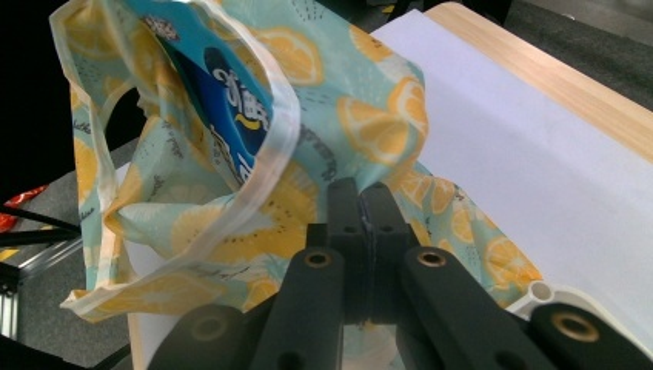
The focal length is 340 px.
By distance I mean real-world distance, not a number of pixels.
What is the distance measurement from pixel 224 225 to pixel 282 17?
0.281 ft

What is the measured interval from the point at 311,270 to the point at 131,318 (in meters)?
0.378

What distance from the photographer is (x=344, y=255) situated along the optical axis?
0.262 feet

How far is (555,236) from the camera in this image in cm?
29.1

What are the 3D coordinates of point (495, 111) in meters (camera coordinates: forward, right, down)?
(0.375, 0.190, -0.082)

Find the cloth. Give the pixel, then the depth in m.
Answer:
[370, 116], 0.121 m

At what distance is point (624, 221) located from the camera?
0.934 ft

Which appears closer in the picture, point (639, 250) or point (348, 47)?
point (348, 47)

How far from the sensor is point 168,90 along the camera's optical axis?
0.204m

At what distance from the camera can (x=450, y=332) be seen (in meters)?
0.051

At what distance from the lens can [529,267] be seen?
10.31 inches

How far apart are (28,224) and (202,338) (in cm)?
188.8

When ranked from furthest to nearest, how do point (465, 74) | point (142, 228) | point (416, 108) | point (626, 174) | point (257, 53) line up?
1. point (465, 74)
2. point (626, 174)
3. point (142, 228)
4. point (416, 108)
5. point (257, 53)

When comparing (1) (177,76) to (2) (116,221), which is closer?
(2) (116,221)

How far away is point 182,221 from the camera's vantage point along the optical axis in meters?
0.157

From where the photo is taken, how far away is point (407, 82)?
14.4 centimetres

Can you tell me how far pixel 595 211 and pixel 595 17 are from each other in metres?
1.424

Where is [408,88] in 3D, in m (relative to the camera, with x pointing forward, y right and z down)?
(0.142, 0.035, -0.041)
